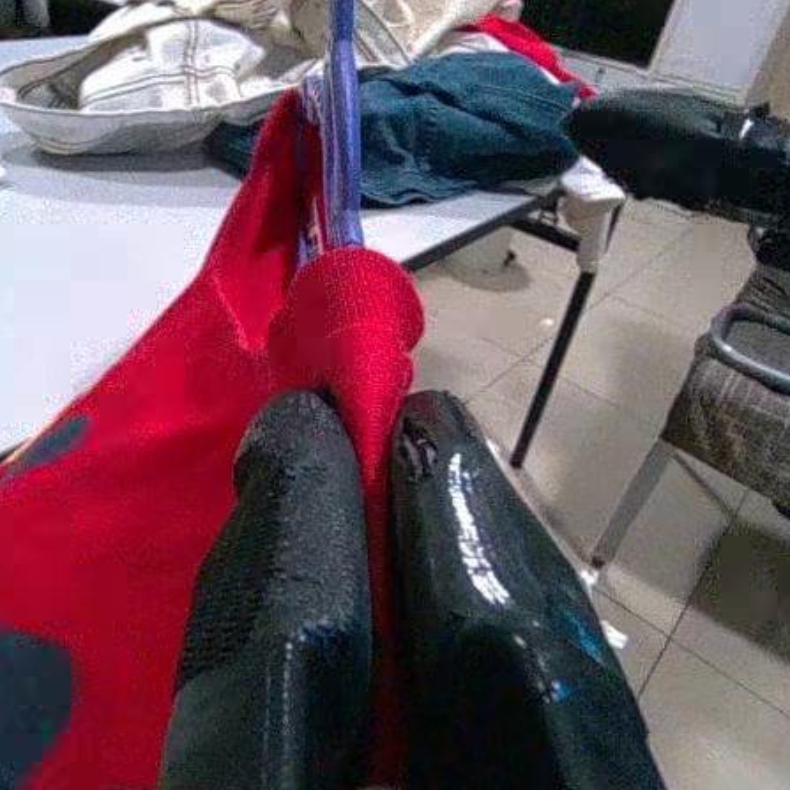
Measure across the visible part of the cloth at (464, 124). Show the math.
Physical size ≈ 13.1 cm
Edge pixels: (450, 54), (477, 188)
Apparent size = √((477 - 450)² + (188 - 54)²) = 137 px
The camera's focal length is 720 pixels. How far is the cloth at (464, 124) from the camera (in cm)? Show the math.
Distance = focal length · physical size / apparent size = 720 · 13.1 / 137 = 68.8 cm
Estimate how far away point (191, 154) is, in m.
0.63
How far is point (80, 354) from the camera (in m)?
0.38
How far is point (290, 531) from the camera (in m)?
0.06
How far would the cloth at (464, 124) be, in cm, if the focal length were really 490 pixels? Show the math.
Distance = focal length · physical size / apparent size = 490 · 13.1 / 137 = 46.9 cm
